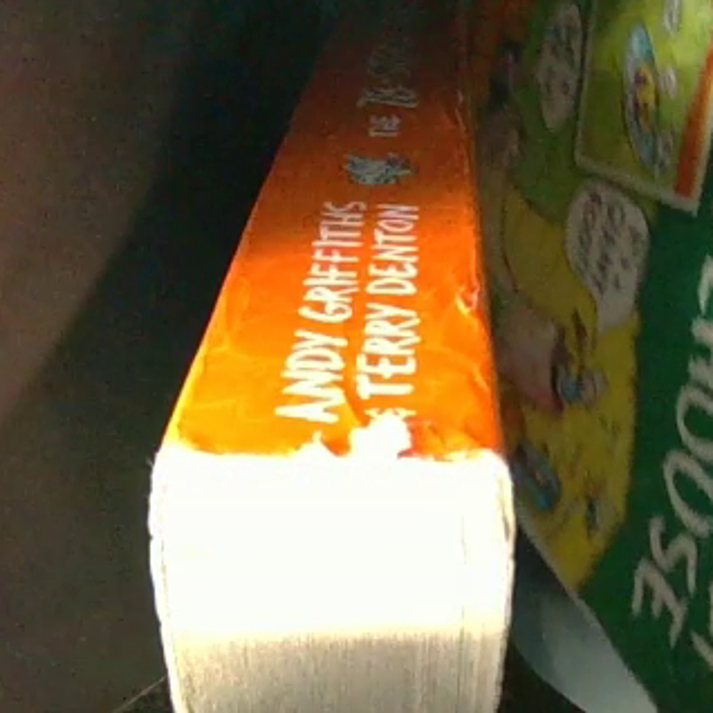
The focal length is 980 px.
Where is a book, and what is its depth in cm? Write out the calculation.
Pixel: (332, 487)
Edge pixels: (153, 492), (509, 487)
Apparent size = sqrt((509 - 153)**2 + (492 - 487)**2) = 356 px
Real size ~ 2.4 cm
Depth = focal length * real size / apparent size = 980 * 2.4 / 356 = 6.6 cm
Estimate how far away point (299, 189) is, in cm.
11.0
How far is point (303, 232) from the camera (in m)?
0.10
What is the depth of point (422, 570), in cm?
6.8
